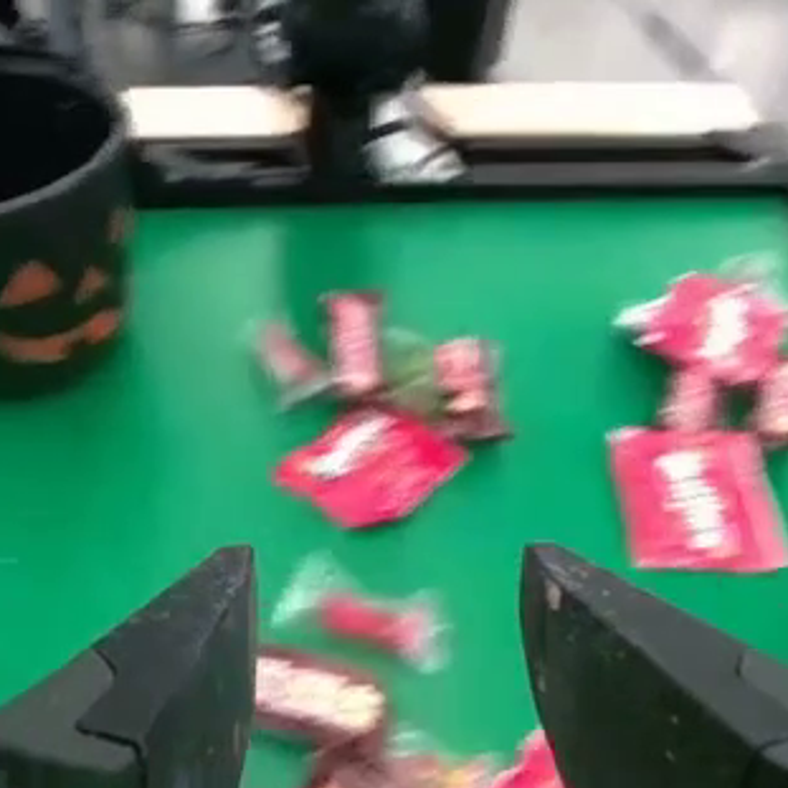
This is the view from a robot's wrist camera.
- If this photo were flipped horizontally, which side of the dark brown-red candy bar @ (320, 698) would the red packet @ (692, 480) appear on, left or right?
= left
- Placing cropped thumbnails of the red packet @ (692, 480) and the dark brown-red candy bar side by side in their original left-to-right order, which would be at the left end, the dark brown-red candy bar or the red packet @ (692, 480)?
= the dark brown-red candy bar
